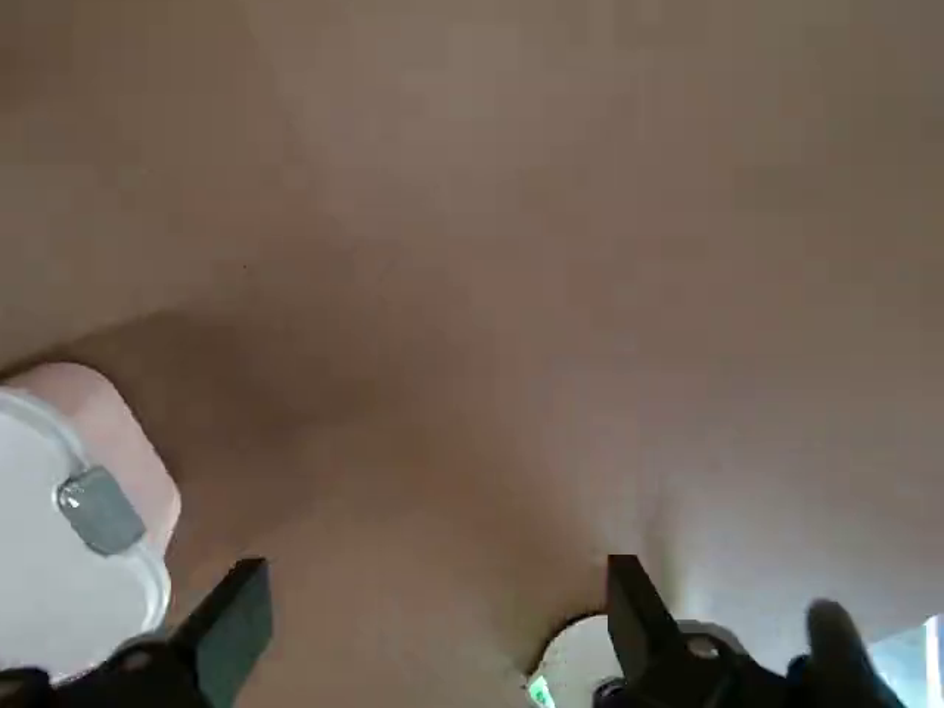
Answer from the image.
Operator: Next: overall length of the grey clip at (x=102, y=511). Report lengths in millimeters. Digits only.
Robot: 70
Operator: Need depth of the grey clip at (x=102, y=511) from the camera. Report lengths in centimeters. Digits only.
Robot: 42.3
